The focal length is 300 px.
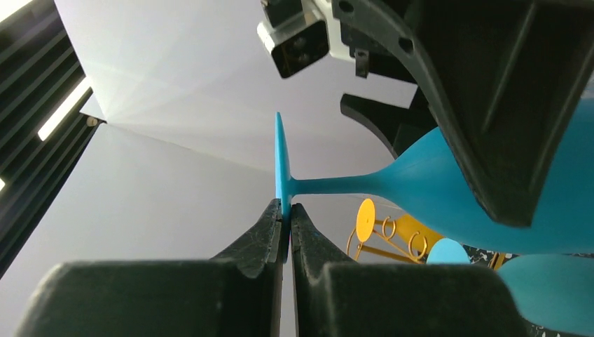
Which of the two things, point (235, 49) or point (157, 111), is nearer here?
point (235, 49)

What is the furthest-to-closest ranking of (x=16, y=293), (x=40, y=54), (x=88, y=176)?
(x=40, y=54) > (x=88, y=176) > (x=16, y=293)

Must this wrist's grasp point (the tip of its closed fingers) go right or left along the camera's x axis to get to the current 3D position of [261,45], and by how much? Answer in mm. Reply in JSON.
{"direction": "left", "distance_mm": 51}

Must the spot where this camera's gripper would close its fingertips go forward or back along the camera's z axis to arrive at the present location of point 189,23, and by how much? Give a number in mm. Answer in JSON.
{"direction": "forward", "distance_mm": 357}

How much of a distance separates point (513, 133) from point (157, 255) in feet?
2.409

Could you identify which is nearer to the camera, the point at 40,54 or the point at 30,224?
the point at 40,54

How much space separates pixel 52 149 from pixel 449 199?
291.1 cm

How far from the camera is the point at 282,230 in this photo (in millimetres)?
109

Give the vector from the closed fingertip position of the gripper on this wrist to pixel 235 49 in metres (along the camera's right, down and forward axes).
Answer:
(-0.099, -0.238, 0.397)

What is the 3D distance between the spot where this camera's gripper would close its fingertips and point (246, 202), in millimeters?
688

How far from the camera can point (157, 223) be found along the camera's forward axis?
73.2 centimetres

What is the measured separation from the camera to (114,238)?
0.688m

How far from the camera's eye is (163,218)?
74.0 cm

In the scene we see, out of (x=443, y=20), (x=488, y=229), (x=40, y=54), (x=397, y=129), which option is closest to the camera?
(x=443, y=20)

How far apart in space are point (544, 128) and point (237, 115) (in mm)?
638

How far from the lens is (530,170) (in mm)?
109

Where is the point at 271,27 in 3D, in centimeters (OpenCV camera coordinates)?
(-1.3, -9.1, 19.0)

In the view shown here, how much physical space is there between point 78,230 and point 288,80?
0.573 meters

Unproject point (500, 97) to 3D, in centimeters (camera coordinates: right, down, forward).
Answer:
(7.9, -2.8, 11.3)

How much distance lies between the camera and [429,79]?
11.7cm

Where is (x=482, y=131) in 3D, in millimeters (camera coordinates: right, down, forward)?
(73, -15, 114)

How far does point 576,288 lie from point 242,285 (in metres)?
0.390

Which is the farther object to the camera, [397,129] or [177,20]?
[177,20]

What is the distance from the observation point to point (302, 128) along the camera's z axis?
73.2 centimetres

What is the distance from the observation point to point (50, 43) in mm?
1995

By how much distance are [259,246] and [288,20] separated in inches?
6.01

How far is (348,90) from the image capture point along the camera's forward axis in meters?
0.621
